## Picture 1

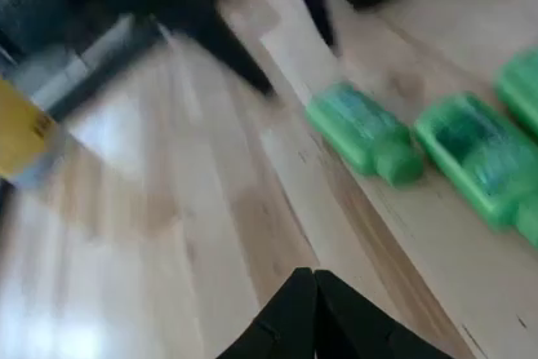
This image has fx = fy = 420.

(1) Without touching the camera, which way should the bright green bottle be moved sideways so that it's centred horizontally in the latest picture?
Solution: Left
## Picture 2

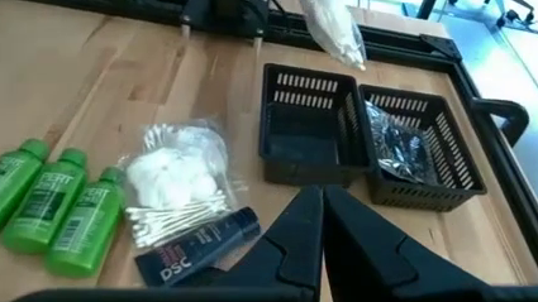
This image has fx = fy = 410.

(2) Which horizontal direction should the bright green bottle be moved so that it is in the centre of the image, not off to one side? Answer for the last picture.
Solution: Right
